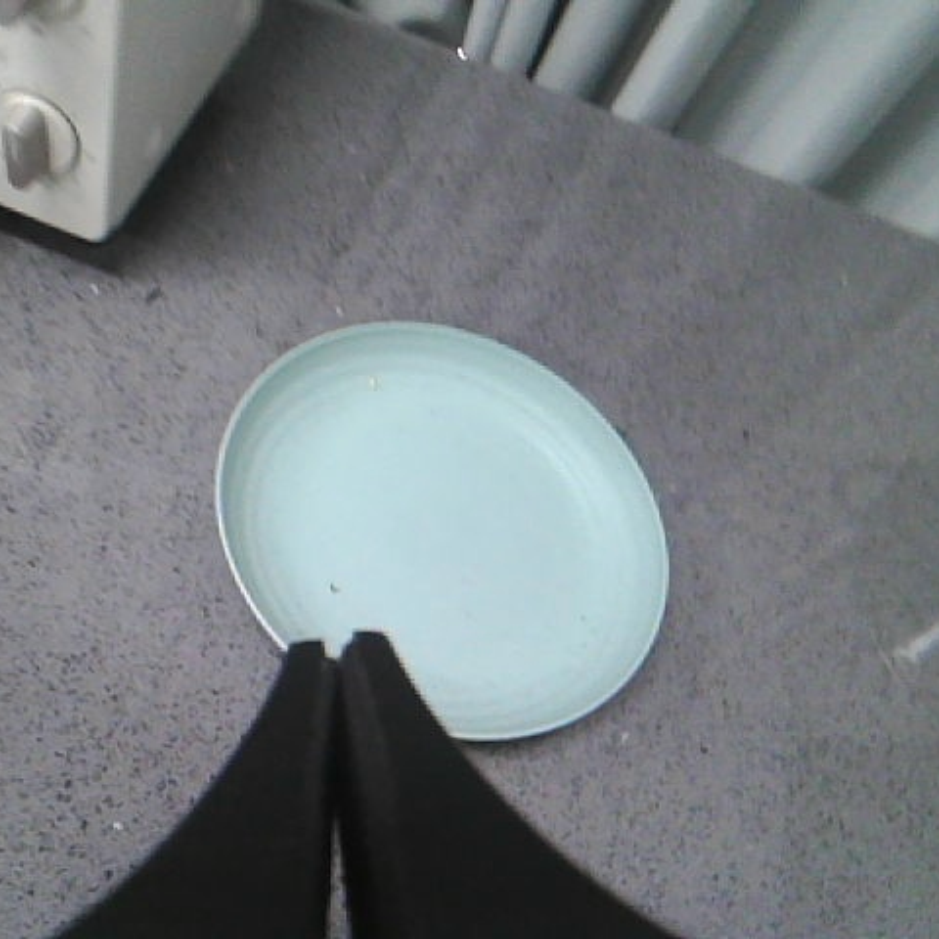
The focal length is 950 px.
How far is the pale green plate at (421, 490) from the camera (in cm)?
40.1
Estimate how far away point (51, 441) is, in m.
0.413
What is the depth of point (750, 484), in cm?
50.0
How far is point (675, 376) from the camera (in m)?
0.531
